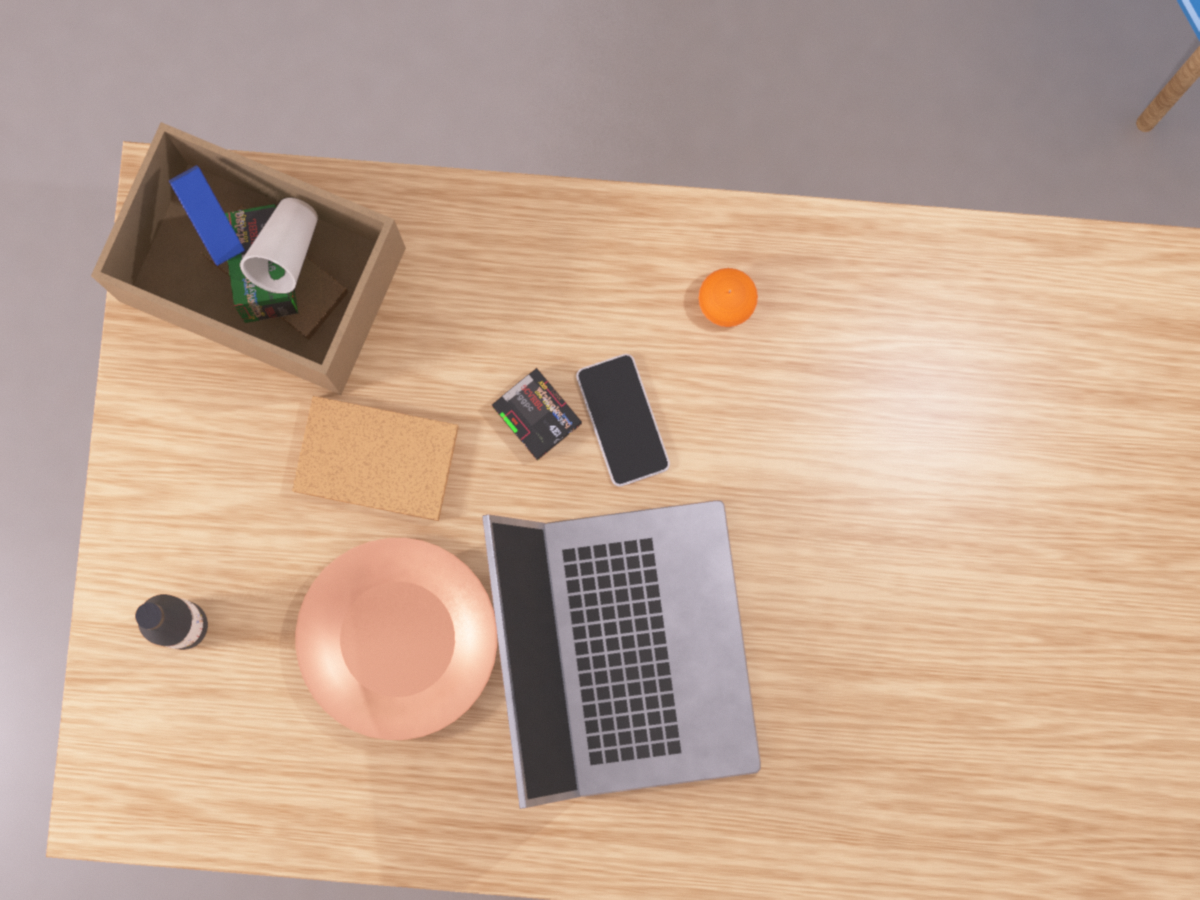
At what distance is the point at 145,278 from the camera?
119.49 inches

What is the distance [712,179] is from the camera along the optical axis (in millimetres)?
3706

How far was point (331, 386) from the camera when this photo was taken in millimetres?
2962

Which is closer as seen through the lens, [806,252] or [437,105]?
[806,252]

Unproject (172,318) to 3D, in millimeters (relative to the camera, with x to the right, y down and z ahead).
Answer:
(-516, -159, 2959)

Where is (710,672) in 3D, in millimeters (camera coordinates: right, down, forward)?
(134, 269, 2967)

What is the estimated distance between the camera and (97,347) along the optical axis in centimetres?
367.8

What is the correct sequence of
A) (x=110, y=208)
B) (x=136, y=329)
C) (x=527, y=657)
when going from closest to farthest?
(x=527, y=657) < (x=136, y=329) < (x=110, y=208)

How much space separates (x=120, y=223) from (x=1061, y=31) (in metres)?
1.573

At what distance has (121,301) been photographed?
9.906 ft

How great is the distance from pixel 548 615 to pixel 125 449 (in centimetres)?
56.2

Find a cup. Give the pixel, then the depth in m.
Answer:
(281,246), 2.873 m

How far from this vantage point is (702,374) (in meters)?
3.022

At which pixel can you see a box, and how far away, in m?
(375, 458), 2.991 m

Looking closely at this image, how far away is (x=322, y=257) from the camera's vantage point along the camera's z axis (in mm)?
3038

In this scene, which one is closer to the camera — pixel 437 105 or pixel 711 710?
pixel 711 710

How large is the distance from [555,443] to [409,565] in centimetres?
23.2

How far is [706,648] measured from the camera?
2.971m

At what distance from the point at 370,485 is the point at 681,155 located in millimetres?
962
